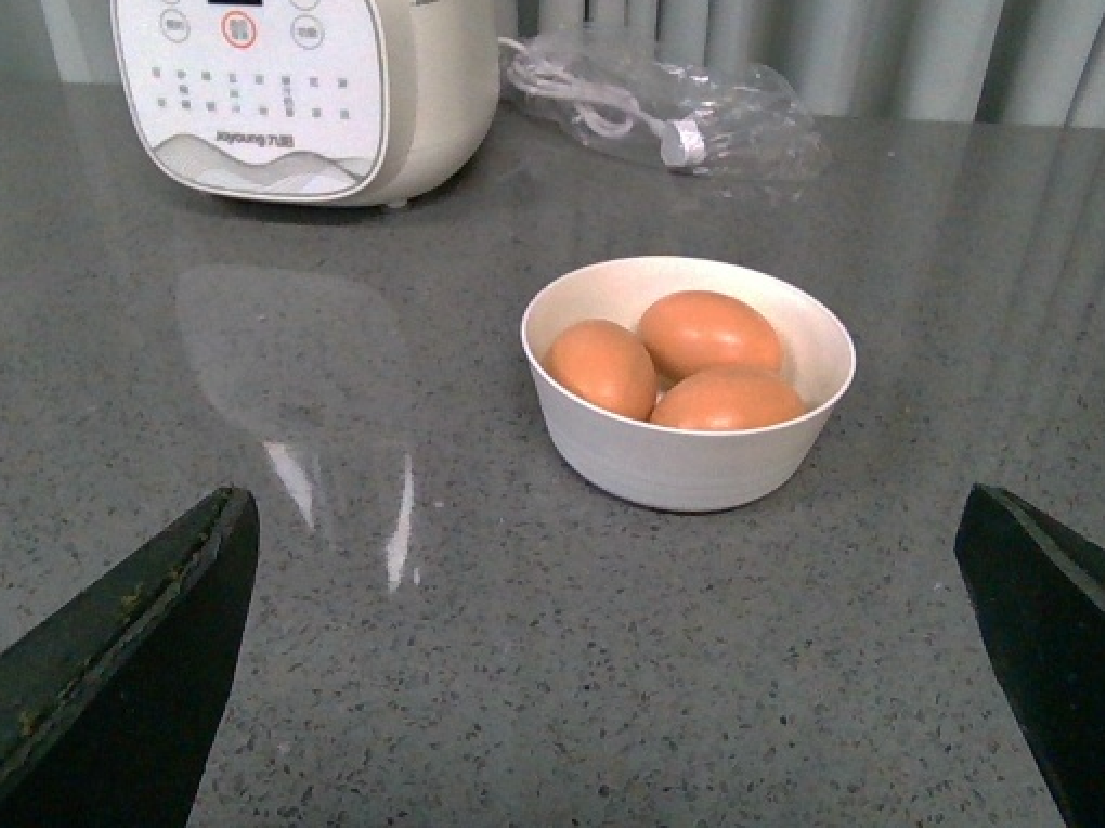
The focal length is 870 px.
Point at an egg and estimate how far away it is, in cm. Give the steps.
Location: (599, 360)
Edges: (557, 340), (658, 391)
Size in the image = √((658 − 557)² + (391 − 340)²) = 113 px
True size ≈ 4.1 cm
Depth = focal length × true size ÷ size in the image = 870 × 4.1 ÷ 113 = 31.6 cm
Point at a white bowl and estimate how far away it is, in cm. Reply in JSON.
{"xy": [661, 469], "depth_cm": 28.0}
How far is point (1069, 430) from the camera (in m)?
0.344
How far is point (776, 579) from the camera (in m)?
0.275
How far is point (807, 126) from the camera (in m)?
0.575
